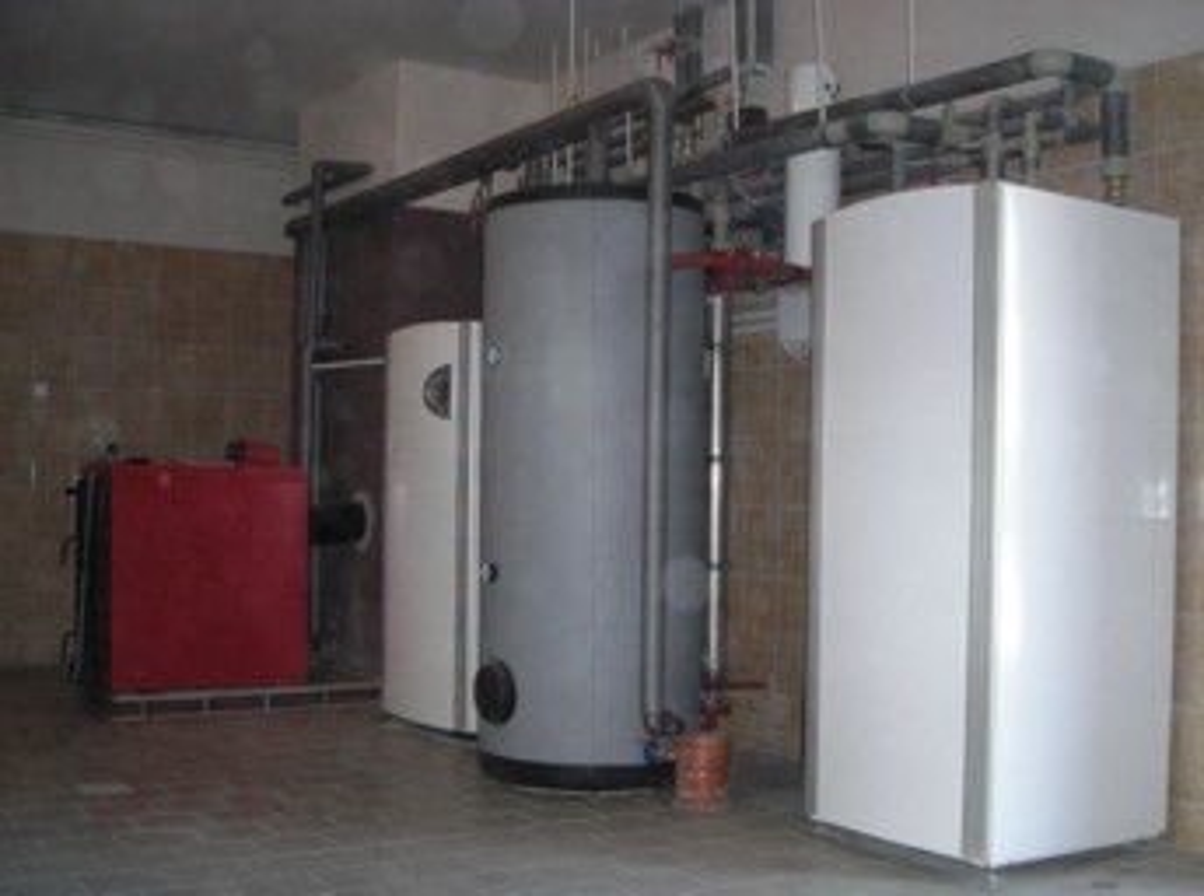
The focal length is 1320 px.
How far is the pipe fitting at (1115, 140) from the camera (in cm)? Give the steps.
Opposite edges: (1115, 78), (1114, 202)
Real span ≈ 36.4 cm
Span in pixels = √((1115 − 1114)² + (202 − 78)²) = 124 px
Distance = focal length × real span / span in pixels = 1320 × 36.4 / 124 = 387.5 cm
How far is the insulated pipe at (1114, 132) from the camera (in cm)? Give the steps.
Opposite edges: (1116, 76), (1116, 203)
Real span ≈ 37.1 cm
Span in pixels = 203 − 76 = 127 px
Distance = focal length × real span / span in pixels = 1320 × 37.1 / 127 = 385.6 cm
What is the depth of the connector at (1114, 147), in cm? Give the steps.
Opposite edges: (1117, 76), (1117, 204)
Real span ≈ 37.1 cm
Span in pixels = 204 − 76 = 128 px
Distance = focal length × real span / span in pixels = 1320 × 37.1 / 128 = 382.6 cm
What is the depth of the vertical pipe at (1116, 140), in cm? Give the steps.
Opposite edges: (1115, 78), (1114, 202)
Real span ≈ 36.4 cm
Span in pixels = √((1115 − 1114)² + (202 − 78)²) = 124 px
Distance = focal length × real span / span in pixels = 1320 × 36.4 / 124 = 387.5 cm
